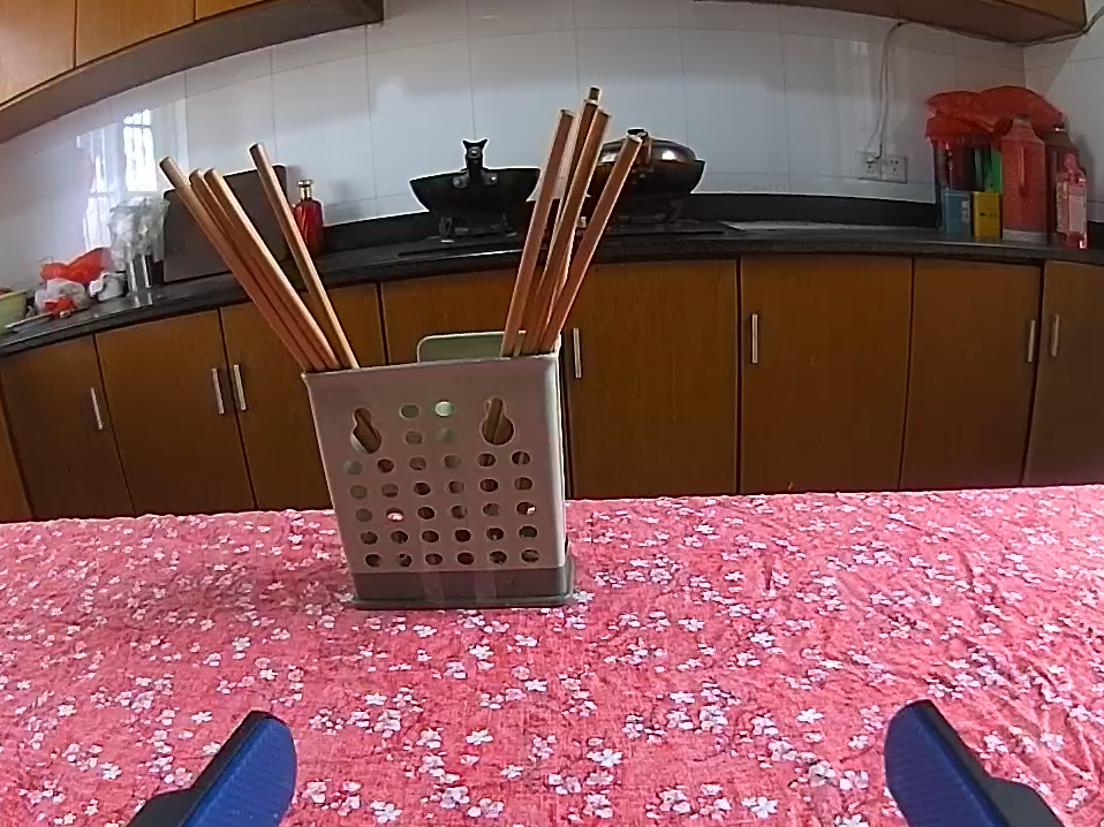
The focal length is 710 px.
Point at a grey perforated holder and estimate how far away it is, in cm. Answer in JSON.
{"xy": [443, 454], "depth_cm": 36.2}
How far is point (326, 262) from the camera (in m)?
1.572
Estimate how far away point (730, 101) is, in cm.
177.1
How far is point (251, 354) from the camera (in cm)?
143.4
